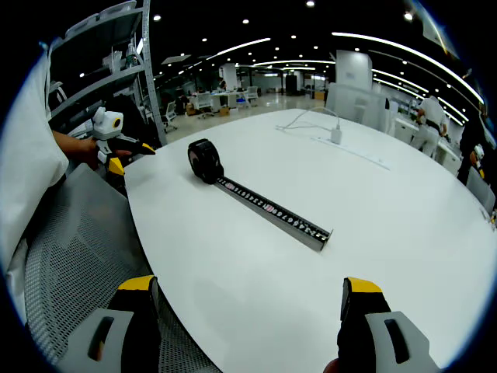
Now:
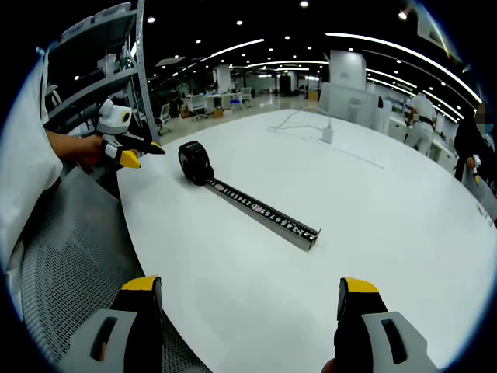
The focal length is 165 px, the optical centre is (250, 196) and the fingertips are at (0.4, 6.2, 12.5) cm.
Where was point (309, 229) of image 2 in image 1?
[321, 230]
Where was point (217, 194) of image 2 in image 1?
[228, 193]
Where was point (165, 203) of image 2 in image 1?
[172, 201]
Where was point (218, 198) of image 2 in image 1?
[229, 197]
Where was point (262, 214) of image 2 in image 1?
[274, 214]
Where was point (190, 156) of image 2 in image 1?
[200, 154]
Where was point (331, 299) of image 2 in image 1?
[336, 300]
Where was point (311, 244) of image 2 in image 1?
[322, 245]
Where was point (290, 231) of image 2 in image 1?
[302, 232]
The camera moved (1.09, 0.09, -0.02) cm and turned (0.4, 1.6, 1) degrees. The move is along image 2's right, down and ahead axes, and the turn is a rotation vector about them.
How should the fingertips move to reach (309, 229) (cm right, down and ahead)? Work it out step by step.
Match in image 1: (321, 230)
Lens distortion: small
With the camera's turn undone = (321, 230) rotated by (-0.4, -1.6, -1) degrees = (316, 230)
Shift in x = 316 − 309 = 7 px, too small to triangulate
Depth by eye ≈ 20.9 cm
Right of the camera ≈ 8.0 cm
Down from the camera ≈ 4.4 cm
From the fingertips = (right, down, depth) − fingertips = (8.0, 4.4, 20.9) − (0.4, 6.2, 12.5) = (7.6, -1.8, 8.4) cm
If I closed now, would that point be between the fingertips? no
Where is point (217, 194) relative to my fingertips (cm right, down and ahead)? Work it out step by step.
Match in image 1: (228, 193)
Lens distortion: small
With the camera's turn undone = (228, 193) rotated by (-0.4, -1.6, -1) degrees = (223, 195)
Shift in x = 223 − 217 = 6 px, too small to triangulate
Depth by eye ≈ 29.9 cm
Right of the camera = (x − centre x) × depth ÷ focal length = (217 − 250) × 29.9 ÷ 165 = -6.0 cm
Down from the camera = (y − centre y) × depth ÷ focal length = (194 − 196) × 29.9 ÷ 165 = -0.4 cm
From the fingertips = (right, down, depth) − fingertips = (-6.0, -0.4, 29.9) − (0.4, 6.2, 12.5) = (-6.4, -6.6, 17.4) cm
If I closed now, would that point be between the fingertips? no
